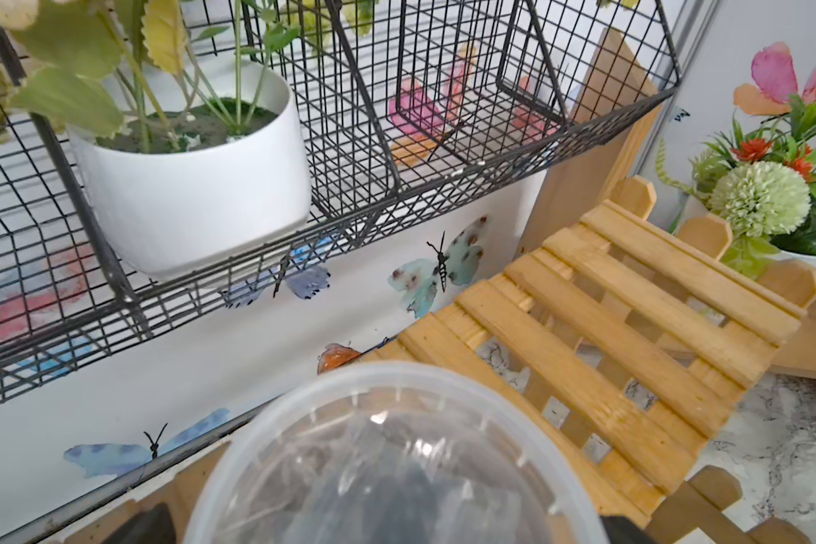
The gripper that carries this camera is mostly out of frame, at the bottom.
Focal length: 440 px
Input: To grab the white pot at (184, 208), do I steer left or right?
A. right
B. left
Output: B
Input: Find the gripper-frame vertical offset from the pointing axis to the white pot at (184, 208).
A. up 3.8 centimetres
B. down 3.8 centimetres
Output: A
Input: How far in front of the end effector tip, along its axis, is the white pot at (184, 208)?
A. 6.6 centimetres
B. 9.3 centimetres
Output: B
